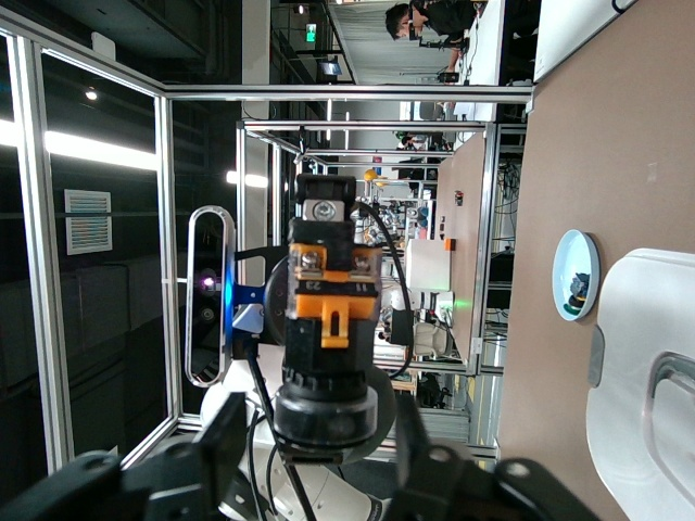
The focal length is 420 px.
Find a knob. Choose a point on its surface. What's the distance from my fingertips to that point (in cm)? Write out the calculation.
Where the fingertips would meet: pixel (322, 415), depth ≈ 16.4 cm
Knob: pixel (327, 403), depth ≈ 13.3 cm
Forward = object depth - fingertip depth = 13.3 - 16.4 = -3.1 cm
Right of the fingertips ≈ 0.4 cm
Down from the fingertips ≈ -1.5 cm
Total distance = sqrt(forward^2 + right^2 + down^2) = sqrt((-3.1)^2 + 0.4^2 + (-1.5)^2) = 3.5 cm
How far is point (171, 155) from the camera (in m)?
1.364
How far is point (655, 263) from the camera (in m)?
0.326
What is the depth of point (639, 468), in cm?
33.0
